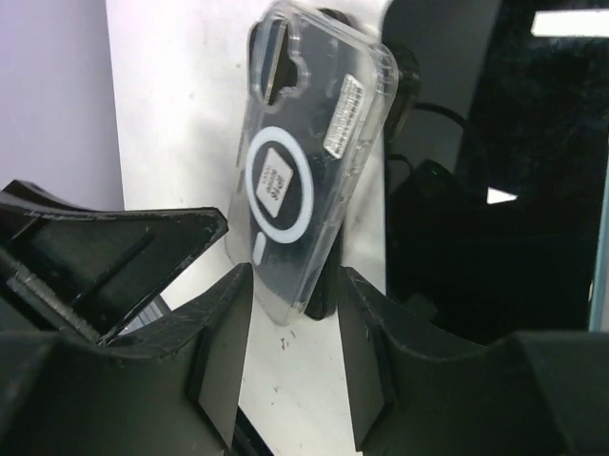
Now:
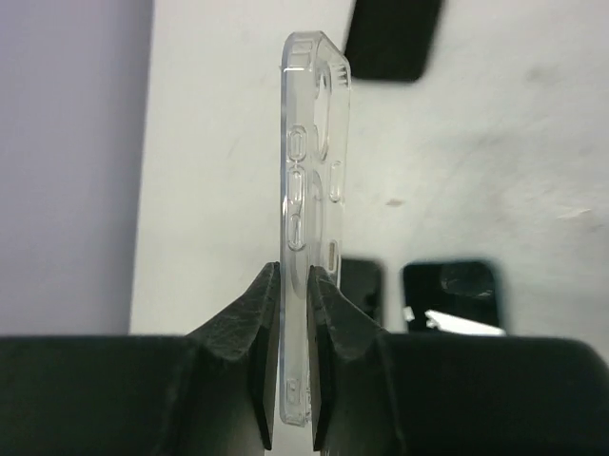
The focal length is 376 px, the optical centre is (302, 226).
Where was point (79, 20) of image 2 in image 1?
out of view
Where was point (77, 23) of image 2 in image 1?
out of view
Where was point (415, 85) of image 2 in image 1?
out of view
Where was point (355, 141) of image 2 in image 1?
out of view
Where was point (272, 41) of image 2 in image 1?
out of view
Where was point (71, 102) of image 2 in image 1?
out of view
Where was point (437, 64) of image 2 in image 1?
out of view
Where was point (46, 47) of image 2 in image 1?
out of view
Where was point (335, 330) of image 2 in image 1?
on the gripper
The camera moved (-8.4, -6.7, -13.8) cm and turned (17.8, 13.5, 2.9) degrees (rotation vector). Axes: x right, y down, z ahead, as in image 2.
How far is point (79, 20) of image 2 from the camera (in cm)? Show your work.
In image 1: out of view, so can't triangulate
Depth by eye ≈ 49.3 cm
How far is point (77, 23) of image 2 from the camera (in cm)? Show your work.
In image 1: out of view, so can't triangulate
Depth by eye ≈ 49.3 cm
